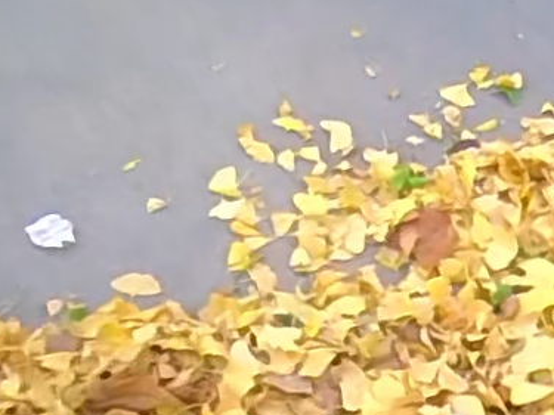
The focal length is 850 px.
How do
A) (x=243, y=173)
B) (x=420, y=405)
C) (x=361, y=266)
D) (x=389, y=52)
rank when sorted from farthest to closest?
(x=389, y=52), (x=243, y=173), (x=361, y=266), (x=420, y=405)

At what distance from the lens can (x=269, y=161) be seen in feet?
4.67

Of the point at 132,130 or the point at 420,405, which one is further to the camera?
the point at 132,130

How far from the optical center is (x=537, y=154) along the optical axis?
140.2cm

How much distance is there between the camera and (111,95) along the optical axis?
1529 mm

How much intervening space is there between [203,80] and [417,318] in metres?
0.66

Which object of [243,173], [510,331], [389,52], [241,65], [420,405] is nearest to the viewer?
[420,405]

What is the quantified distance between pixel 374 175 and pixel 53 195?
524 millimetres

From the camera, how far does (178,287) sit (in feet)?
4.19

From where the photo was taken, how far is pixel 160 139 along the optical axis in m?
1.45

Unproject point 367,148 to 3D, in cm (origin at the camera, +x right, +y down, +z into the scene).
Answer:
(15.4, -10.1, 144.0)

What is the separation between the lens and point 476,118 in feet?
4.87

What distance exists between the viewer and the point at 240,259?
50.48 inches

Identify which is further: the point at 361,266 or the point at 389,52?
the point at 389,52

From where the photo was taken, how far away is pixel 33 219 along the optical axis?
136.9 centimetres

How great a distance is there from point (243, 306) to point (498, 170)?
483 millimetres

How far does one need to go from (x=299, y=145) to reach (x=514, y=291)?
44.9 cm

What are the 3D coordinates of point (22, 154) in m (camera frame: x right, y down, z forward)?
(-0.432, -0.093, 1.473)

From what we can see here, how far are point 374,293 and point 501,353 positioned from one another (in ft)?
0.63

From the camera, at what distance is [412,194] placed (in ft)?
4.41

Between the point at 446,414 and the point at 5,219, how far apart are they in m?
0.76

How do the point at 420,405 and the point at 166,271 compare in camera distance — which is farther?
the point at 166,271

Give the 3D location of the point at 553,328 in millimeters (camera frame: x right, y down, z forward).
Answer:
(373, 163, 1152)
